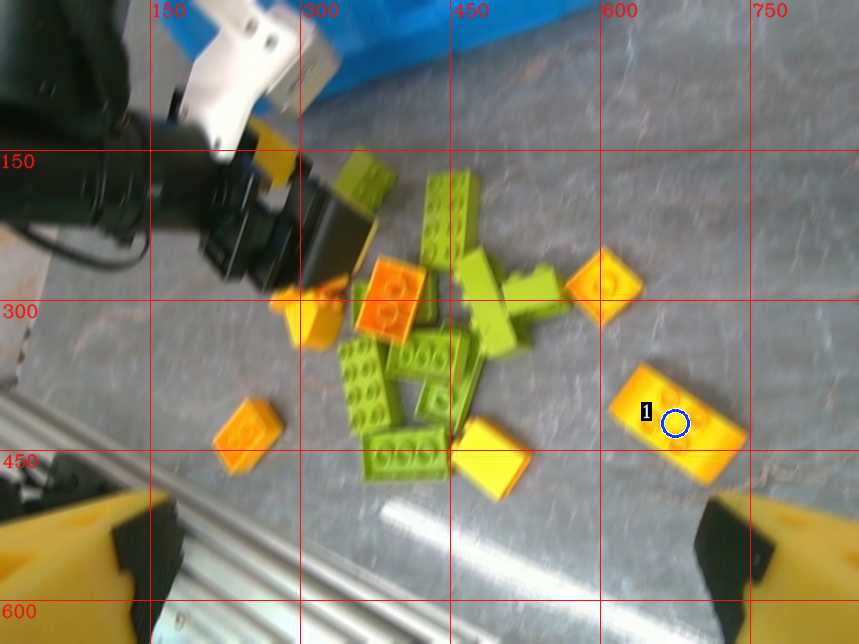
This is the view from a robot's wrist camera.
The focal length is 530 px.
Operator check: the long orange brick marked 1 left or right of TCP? right
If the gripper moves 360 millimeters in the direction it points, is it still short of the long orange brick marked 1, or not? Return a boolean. False
